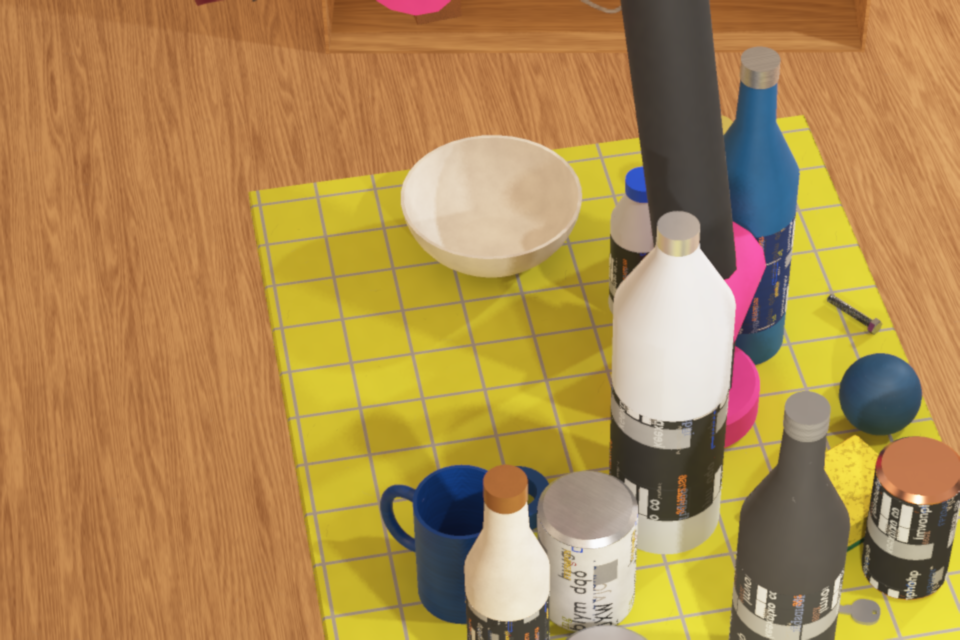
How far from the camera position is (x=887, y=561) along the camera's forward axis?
72.21 inches

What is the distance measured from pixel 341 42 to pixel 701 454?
6.481ft

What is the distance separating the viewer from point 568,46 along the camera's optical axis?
3673mm

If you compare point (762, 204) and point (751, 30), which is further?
point (751, 30)

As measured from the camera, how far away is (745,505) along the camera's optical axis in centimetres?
168.0

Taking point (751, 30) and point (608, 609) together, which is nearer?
point (608, 609)

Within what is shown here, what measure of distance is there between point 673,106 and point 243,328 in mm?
1611

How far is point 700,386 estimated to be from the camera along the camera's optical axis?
1766mm

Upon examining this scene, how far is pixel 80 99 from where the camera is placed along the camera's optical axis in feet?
11.870

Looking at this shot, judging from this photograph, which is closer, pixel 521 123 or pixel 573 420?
pixel 573 420

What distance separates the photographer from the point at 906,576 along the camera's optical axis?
183.7 cm

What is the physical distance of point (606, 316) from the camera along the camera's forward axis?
2.080 metres

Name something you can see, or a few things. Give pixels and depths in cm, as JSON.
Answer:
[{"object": "can", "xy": [589, 548], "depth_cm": 176.9}, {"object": "ball", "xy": [880, 394], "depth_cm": 193.3}]

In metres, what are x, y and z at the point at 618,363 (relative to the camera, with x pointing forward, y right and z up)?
(1.781, 0.101, -0.032)

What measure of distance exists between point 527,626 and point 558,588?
0.096 meters

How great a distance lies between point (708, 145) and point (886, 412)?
29.9 cm

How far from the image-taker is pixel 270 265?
213.1cm

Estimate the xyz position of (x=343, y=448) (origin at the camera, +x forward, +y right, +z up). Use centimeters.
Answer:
(198.1, -11.1, -10.5)
